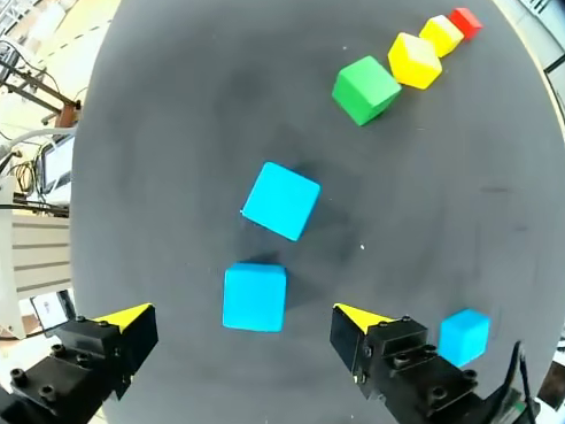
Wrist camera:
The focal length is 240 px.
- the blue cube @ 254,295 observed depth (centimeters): 11.1
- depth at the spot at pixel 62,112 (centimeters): 88.1
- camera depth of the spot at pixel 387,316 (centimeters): 14.1
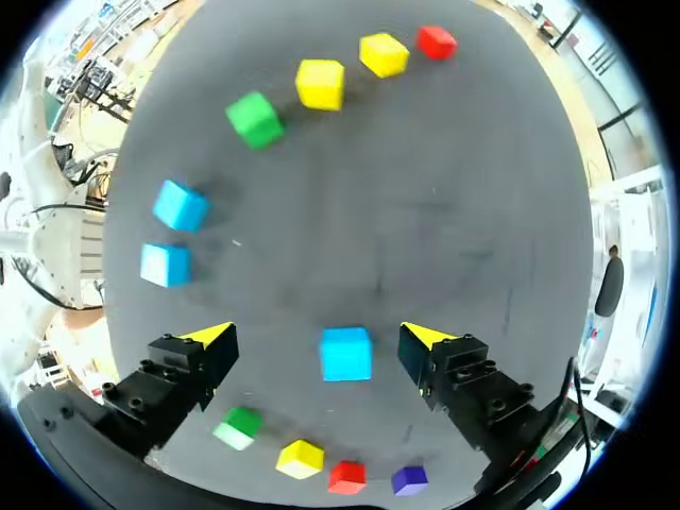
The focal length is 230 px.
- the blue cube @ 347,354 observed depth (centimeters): 13.1
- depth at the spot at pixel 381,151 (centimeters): 16.2
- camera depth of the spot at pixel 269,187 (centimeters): 16.8
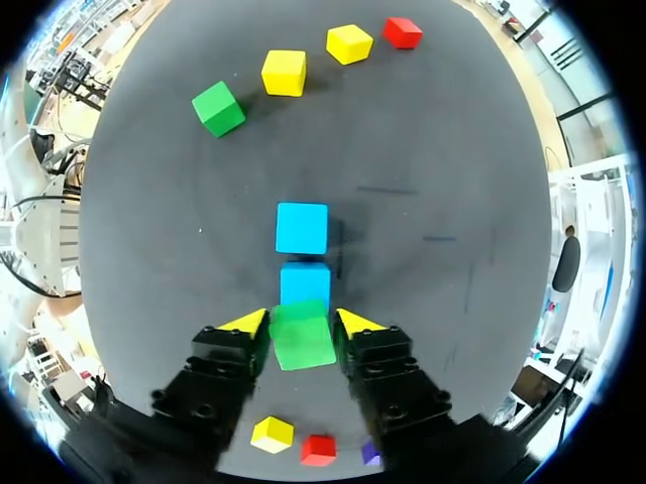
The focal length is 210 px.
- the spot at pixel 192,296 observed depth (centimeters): 15.7
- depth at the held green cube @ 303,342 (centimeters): 9.6
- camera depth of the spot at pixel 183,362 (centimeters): 15.8
